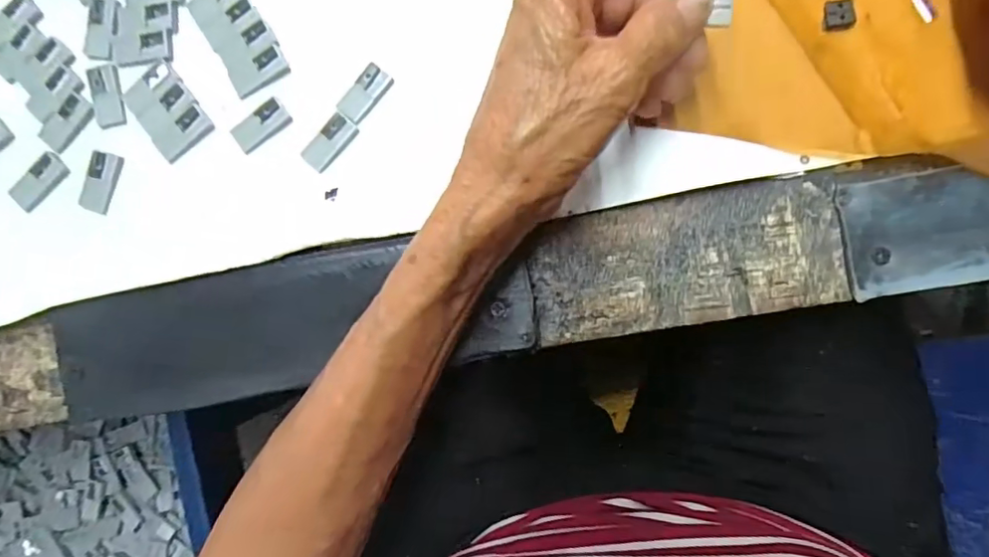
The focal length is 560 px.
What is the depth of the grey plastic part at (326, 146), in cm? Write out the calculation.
Opposite edges: (349, 120), (309, 165)
Real span ~ 2.7 cm
Span in pixels = sqrt((349 - 309)**2 + (165 - 120)**2) = 60 px
Distance = focal length * real span / span in pixels = 560 * 2.7 / 60 = 25.2 cm
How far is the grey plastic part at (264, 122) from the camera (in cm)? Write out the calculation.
Opposite edges: (237, 143), (284, 107)
Real span ~ 2.7 cm
Span in pixels = sqrt((284 - 237)**2 + (143 - 107)**2) = 59 px
Distance = focal length * real span / span in pixels = 560 * 2.7 / 59 = 25.6 cm
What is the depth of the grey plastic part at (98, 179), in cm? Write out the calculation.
Opposite edges: (110, 153), (91, 211)
Real span ~ 2.8 cm
Span in pixels = sqrt((110 - 91)**2 + (211 - 153)**2) = 61 px
Distance = focal length * real span / span in pixels = 560 * 2.8 / 61 = 25.7 cm
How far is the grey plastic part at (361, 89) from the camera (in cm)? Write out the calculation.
Opposite edges: (383, 70), (346, 118)
Real span ~ 2.8 cm
Span in pixels = sqrt((383 - 346)**2 + (118 - 70)**2) = 61 px
Distance = focal length * real span / span in pixels = 560 * 2.8 / 61 = 25.7 cm
